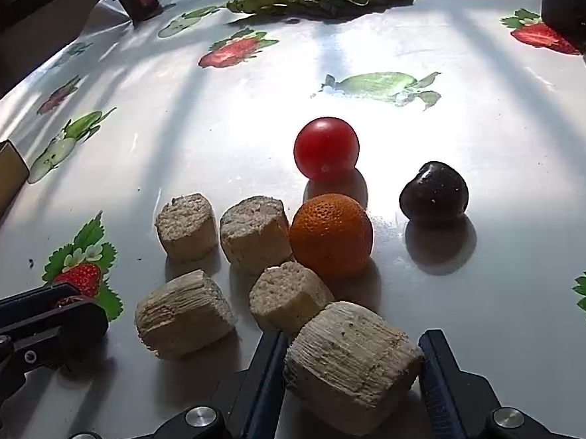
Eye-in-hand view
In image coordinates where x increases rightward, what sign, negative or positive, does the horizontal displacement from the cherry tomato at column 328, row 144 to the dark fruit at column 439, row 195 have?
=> Positive
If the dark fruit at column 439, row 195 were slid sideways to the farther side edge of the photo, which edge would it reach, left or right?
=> Left
